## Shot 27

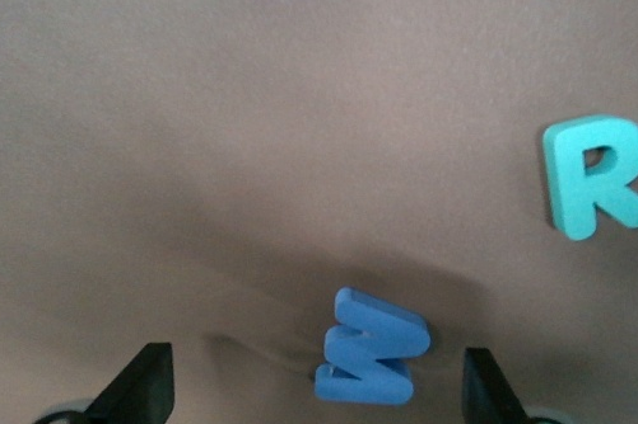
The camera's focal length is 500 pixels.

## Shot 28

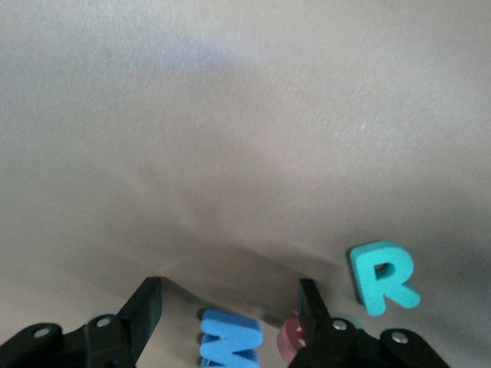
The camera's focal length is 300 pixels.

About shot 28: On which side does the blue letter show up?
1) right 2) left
1
